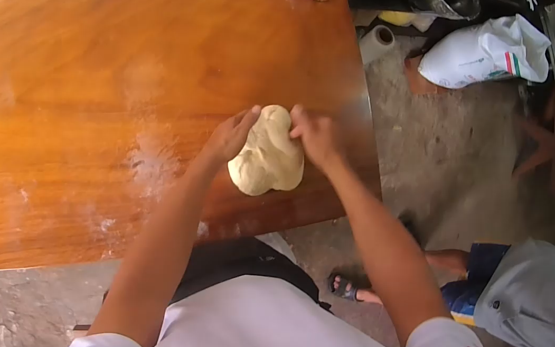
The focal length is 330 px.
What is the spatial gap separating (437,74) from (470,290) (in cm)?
115.0

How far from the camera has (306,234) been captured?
61.89 inches

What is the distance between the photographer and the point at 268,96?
0.68 metres

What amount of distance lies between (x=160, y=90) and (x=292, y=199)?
370 millimetres

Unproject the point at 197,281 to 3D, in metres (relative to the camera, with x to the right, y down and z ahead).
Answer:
(-0.121, 0.169, 0.476)

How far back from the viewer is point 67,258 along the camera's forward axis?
581 mm

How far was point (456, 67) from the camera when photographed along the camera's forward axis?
143.4cm

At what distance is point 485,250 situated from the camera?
1.14m

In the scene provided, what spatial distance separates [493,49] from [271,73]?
3.882 feet

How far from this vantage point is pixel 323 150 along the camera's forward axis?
21.08 inches

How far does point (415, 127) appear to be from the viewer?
1.72 m

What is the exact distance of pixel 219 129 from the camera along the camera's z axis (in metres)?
0.54

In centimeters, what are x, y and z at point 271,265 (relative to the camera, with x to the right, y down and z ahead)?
(-0.7, 15.3, 52.7)

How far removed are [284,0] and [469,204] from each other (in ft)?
5.89

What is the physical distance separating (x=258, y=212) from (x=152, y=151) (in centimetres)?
25.9

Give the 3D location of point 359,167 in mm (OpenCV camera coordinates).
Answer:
(194, -14, 750)

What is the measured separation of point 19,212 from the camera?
20.99 inches
